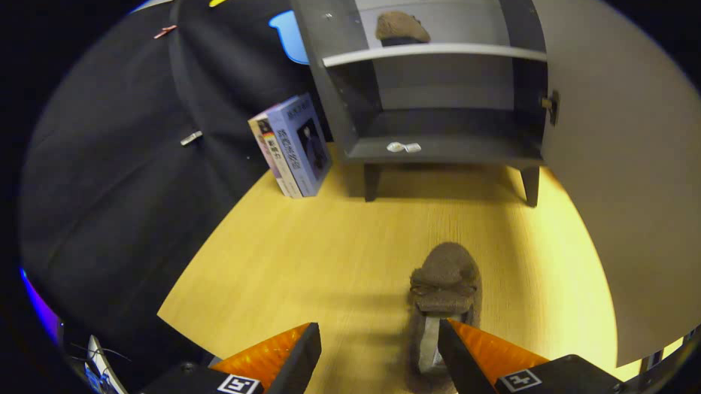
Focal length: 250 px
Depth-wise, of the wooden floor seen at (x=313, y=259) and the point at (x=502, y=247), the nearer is the point at (x=502, y=247).
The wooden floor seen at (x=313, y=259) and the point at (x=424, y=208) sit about 24.6 centimeters from each other.
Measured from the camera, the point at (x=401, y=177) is 58.6 centimeters away.
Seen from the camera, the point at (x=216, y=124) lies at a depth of 82.5 centimeters.
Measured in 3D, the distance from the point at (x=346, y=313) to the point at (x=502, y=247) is 28.1 centimeters.
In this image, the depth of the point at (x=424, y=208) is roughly 47.4 centimeters.
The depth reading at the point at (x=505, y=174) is 49.2 centimeters.
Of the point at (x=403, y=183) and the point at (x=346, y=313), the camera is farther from the point at (x=403, y=183).
